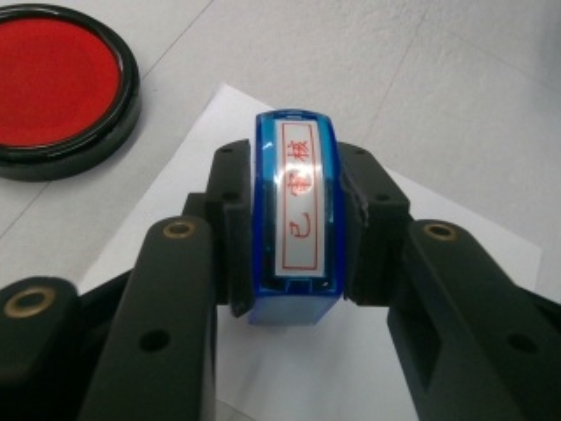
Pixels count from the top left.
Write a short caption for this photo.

Gripper holding a blue stamp over white paper

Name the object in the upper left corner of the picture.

a round red ink pad

Pixel (207, 123) vs the blue stamp @ (295, 218): how much deeper into the scene is the first, in centimeters?

approximately 6 centimeters

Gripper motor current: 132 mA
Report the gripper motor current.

The gripper motor current is 132 mA.

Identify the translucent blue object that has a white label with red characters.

a stamp

